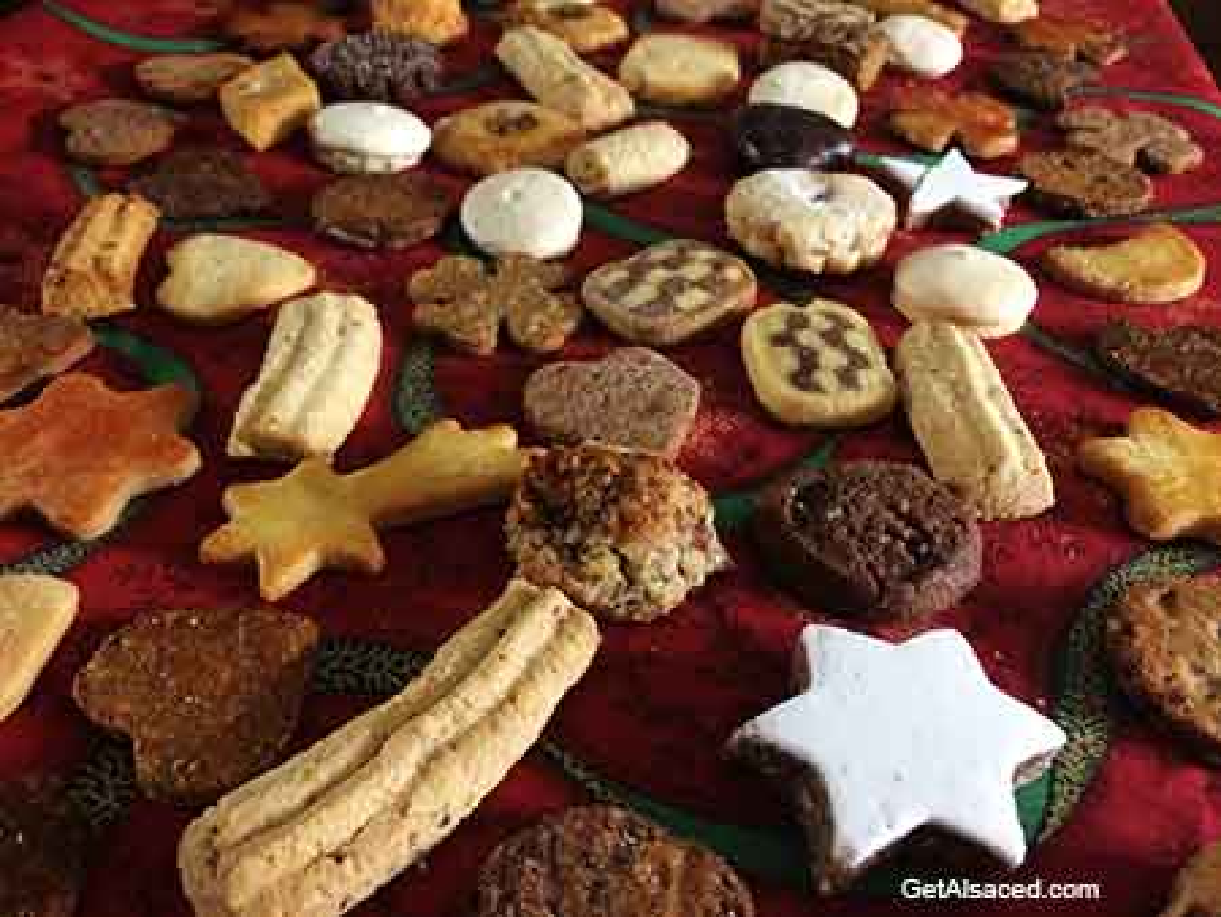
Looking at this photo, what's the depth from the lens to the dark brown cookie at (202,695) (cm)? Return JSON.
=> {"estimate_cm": 37.4}
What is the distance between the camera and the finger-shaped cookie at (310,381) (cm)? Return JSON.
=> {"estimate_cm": 43.6}
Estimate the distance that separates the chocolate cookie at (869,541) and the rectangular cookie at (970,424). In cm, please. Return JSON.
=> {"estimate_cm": 4.5}
